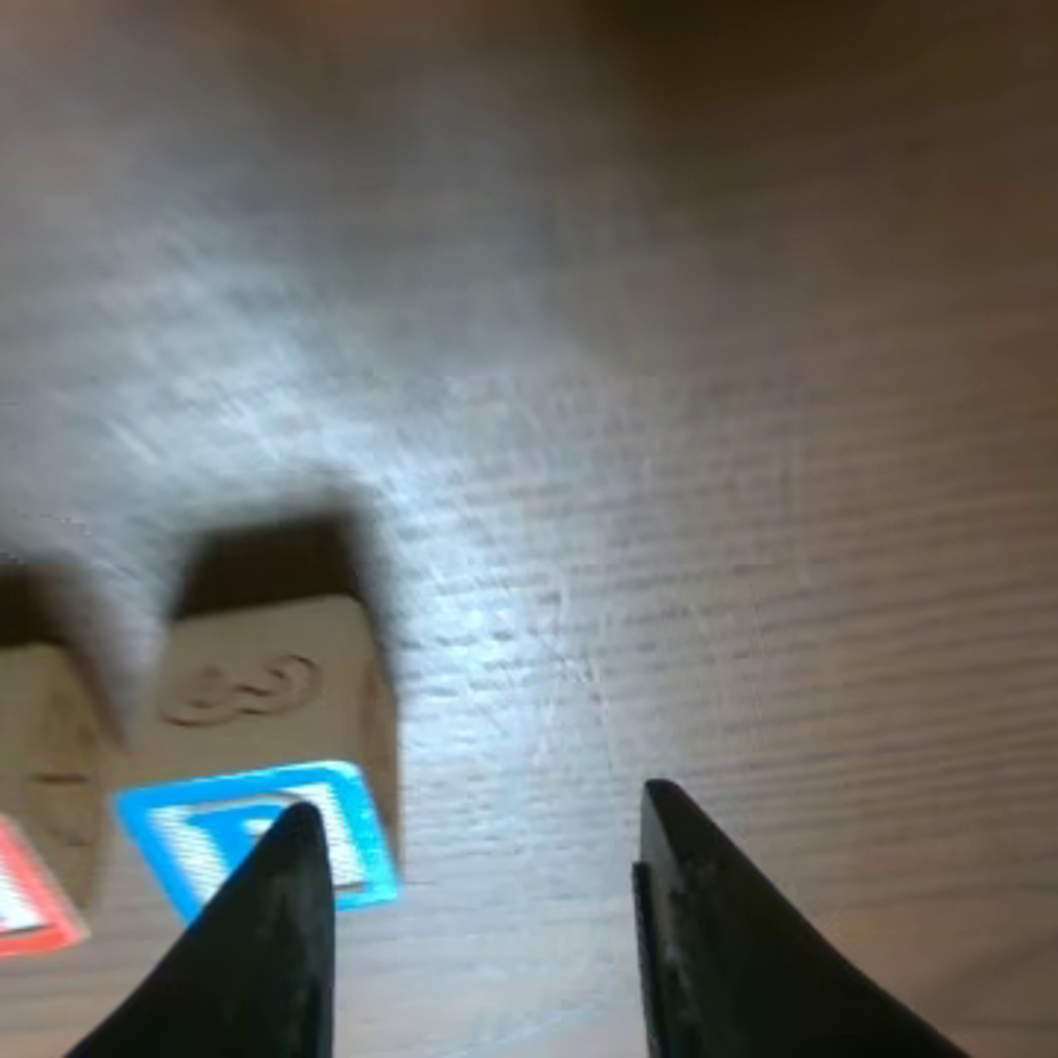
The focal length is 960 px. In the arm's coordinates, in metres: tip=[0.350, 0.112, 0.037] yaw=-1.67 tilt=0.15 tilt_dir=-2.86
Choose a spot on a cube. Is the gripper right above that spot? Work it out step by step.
Cube: at (268, 709)
Where the gripper would land: (440, 591)
Gap right in the image: about -0.022 m
Gap up in the image: about -0.003 m
Image right, in the arm's axes = (cos(yaw), sin(yaw)) = (cos(-1.67), sin(-1.67)) = (-0.099, -0.995)
Image up, in the arm's axes = (-sin(yaw), cos(yaw)) = (0.995, -0.099)
Move = gap right * image right + gap up * image up = -0.022 * (-0.099, -0.995) + (-0.003) * (0.995, -0.099) = (-0.001, 0.022) m
Goal = tip + move = (0.350, 0.112) + (-0.001, 0.022) = (0.349, 0.134) m
Distance to move = sqrt((-0.001)^2 + 0.022^2) = 0.022 m
Lined up (within 0.02 m)? 0.022 >= 0.02, so no
